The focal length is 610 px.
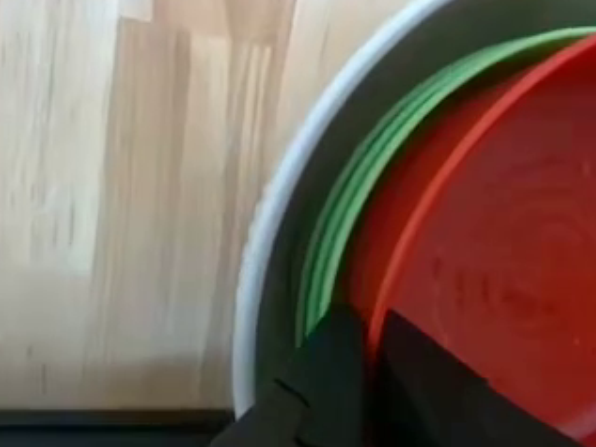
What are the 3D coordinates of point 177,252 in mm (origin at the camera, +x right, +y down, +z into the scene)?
(-34, 8, 171)

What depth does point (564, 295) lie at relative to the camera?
0.15m

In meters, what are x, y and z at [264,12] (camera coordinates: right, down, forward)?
(-0.009, -0.054, 0.156)

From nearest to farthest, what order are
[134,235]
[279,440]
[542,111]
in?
1. [279,440]
2. [542,111]
3. [134,235]

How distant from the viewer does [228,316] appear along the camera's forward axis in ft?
0.59

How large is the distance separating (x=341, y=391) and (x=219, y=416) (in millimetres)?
120

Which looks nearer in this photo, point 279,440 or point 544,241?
point 279,440

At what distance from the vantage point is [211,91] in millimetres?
159

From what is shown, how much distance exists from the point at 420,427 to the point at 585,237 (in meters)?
0.10

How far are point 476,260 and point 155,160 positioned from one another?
3.35 inches

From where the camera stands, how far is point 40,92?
149 mm

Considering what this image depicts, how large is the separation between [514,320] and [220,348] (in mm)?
84

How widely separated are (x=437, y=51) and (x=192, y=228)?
3.14 inches

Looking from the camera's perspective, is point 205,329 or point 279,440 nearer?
point 279,440

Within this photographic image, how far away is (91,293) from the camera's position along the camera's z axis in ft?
0.55

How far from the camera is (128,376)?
178mm

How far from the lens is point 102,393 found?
0.18 m

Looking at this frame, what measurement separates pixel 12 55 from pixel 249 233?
7.5cm

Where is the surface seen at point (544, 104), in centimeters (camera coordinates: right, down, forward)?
(5.4, -2.6, 13.2)

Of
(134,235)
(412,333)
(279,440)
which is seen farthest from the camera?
(134,235)

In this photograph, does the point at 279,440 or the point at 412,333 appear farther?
the point at 412,333

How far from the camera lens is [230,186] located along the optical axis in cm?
16.8

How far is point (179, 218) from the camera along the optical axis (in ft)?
0.55
